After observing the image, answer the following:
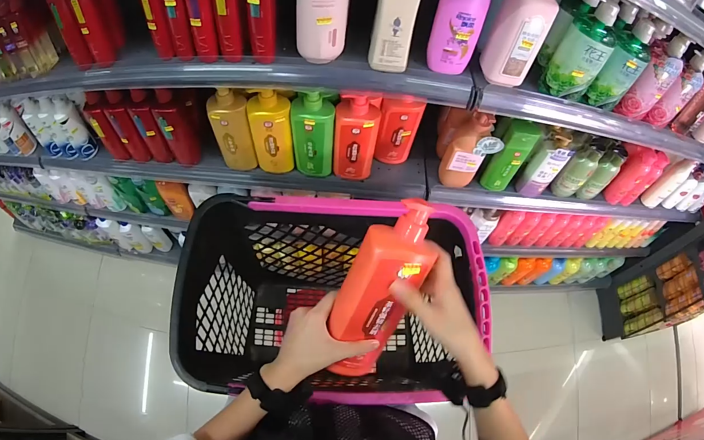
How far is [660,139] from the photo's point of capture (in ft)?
1.880

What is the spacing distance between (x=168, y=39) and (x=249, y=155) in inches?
13.27

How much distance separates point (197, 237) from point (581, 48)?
0.753 m

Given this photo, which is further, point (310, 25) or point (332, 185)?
point (332, 185)

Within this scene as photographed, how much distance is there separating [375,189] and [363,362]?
0.516 meters

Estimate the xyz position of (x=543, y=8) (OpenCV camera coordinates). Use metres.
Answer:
(0.277, -0.306, 0.387)

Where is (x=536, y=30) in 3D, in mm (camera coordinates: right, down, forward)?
(276, -281, 416)

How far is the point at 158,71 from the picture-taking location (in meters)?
0.542

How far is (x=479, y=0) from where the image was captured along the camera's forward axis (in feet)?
1.349

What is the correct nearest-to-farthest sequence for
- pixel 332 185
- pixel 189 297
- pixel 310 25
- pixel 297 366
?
pixel 297 366 → pixel 310 25 → pixel 189 297 → pixel 332 185

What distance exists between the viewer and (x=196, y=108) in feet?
2.454

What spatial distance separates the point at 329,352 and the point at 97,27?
669mm

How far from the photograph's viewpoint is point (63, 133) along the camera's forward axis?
2.241 ft

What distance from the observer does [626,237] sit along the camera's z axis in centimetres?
105.8

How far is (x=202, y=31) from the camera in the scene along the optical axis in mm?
460

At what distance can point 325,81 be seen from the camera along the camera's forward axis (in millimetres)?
591

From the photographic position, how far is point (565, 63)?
1.531 ft

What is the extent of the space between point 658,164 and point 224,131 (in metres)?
1.117

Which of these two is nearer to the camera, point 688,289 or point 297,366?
point 297,366

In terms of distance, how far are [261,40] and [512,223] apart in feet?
2.939

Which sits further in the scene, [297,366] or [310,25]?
[310,25]

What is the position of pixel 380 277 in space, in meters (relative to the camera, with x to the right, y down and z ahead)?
(0.032, 0.064, 0.385)

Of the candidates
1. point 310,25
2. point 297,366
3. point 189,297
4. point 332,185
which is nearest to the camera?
point 297,366
